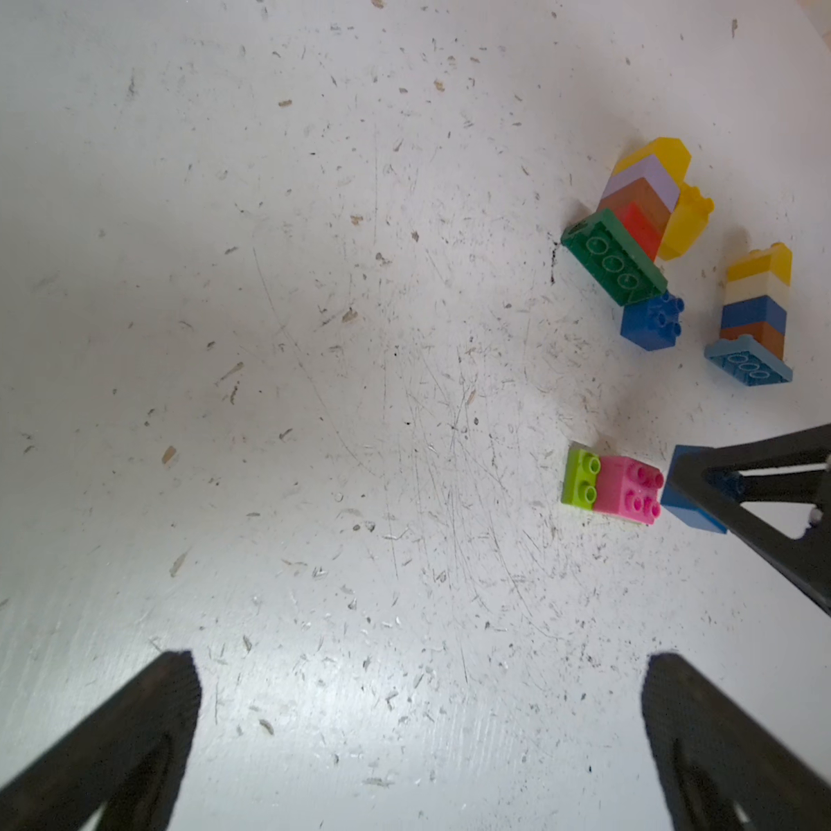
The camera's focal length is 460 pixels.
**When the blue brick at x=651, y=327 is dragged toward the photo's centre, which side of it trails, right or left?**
right

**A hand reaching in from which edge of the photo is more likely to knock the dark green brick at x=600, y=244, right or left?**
right

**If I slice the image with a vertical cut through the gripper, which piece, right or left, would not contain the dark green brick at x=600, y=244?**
left

